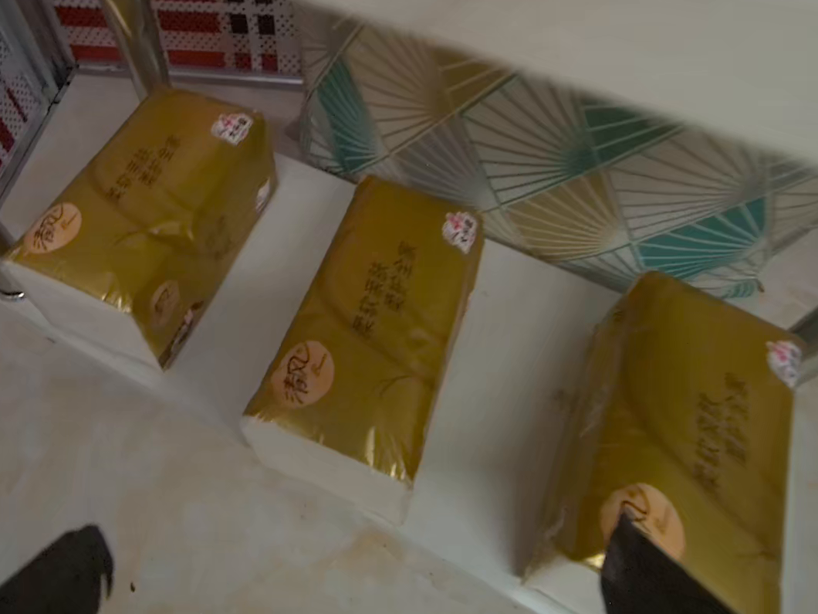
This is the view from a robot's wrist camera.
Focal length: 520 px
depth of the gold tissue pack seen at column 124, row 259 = 276mm
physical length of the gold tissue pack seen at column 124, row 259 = 164mm
